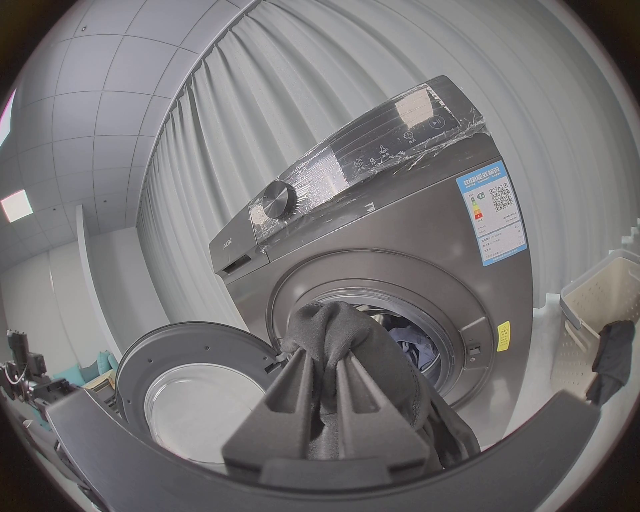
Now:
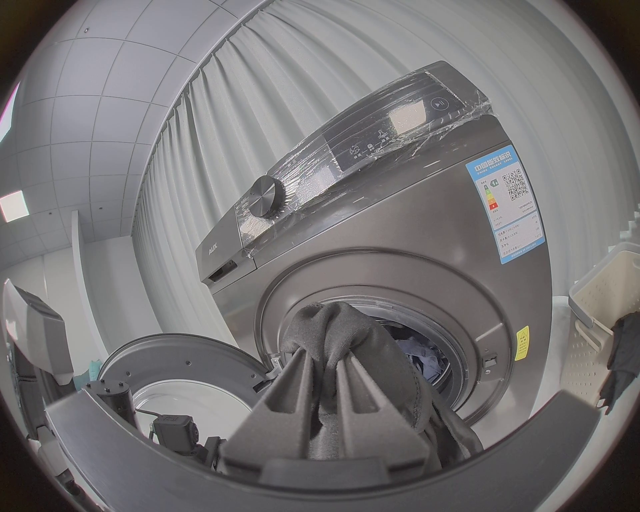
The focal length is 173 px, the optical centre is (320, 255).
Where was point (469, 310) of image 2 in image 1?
[454, 303]
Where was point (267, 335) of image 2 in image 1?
[277, 322]
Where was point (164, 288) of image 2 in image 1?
[171, 278]
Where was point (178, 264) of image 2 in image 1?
[185, 254]
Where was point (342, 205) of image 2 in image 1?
[346, 210]
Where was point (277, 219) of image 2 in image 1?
[289, 220]
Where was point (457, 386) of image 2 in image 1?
[445, 371]
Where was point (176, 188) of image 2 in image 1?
[181, 180]
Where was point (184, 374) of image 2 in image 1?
[202, 358]
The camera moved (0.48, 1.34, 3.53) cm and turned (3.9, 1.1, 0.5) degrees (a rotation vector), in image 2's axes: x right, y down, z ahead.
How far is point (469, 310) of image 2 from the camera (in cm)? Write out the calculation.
In image 1: (454, 303)
Lens distortion: too large to triangulate
Depth by eye ≈ 15.9 cm
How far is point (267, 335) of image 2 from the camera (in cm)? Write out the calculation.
In image 1: (277, 322)
Lens distortion: too large to triangulate
Depth by eye ≈ 32.7 cm
